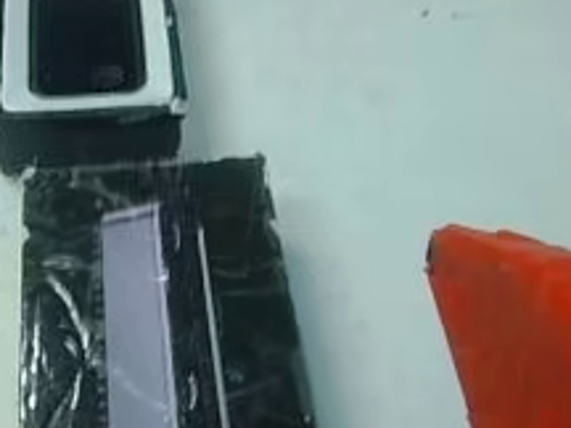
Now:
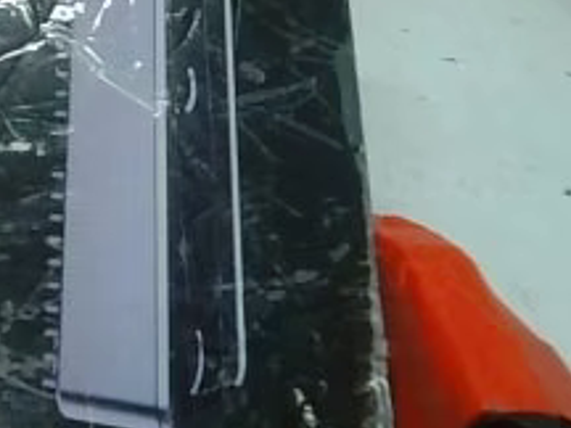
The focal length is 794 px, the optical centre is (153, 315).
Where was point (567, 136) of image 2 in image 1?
out of view
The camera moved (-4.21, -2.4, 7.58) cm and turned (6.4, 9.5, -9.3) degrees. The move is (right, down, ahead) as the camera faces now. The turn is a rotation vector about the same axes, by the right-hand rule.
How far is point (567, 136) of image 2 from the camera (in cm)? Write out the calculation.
Same point in image 1: out of view, so can't triangulate
Depth ~ 19.4 cm
